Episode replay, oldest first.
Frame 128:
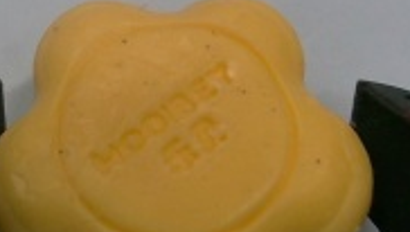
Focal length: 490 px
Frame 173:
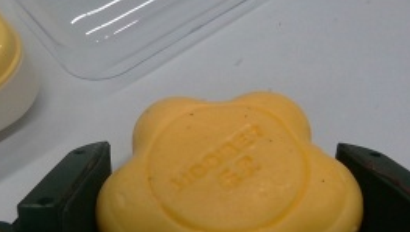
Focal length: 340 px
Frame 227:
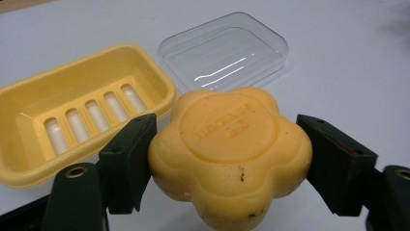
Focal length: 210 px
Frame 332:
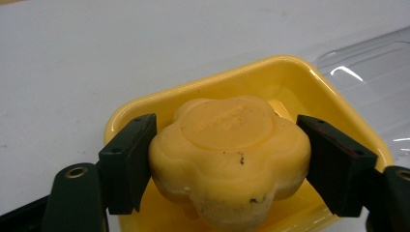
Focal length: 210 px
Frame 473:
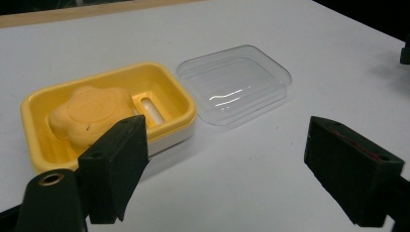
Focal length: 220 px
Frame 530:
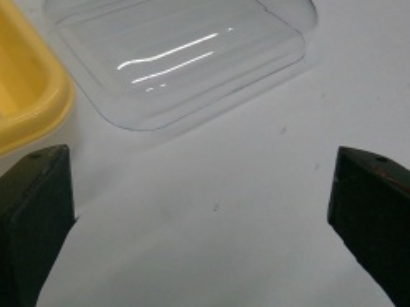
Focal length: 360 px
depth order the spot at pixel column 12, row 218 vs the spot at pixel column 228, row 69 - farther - the spot at pixel column 228, row 69
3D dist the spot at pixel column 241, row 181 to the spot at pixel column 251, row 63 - 7.5 cm
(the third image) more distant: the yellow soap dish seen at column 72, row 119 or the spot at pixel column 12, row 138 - the yellow soap dish seen at column 72, row 119
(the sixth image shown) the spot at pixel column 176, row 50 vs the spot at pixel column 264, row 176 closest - the spot at pixel column 264, row 176
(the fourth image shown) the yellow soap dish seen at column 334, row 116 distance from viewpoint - 11.9 cm
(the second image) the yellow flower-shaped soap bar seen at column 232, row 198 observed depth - 6.7 cm
